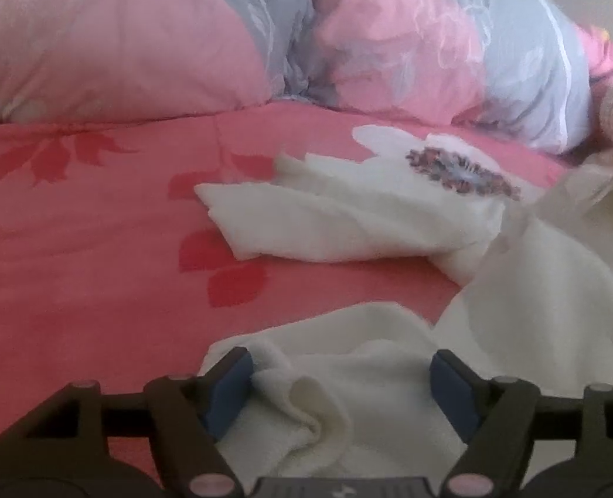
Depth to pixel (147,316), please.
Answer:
About 18.1 cm.
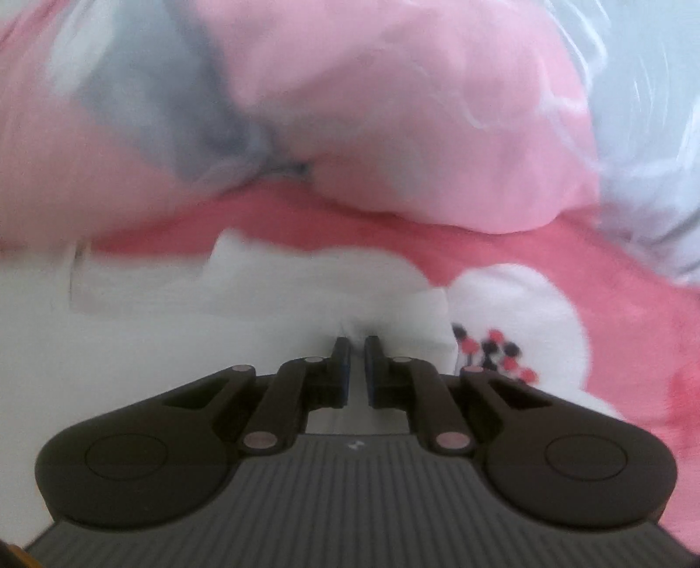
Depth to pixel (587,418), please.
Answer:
About 5.2 cm.
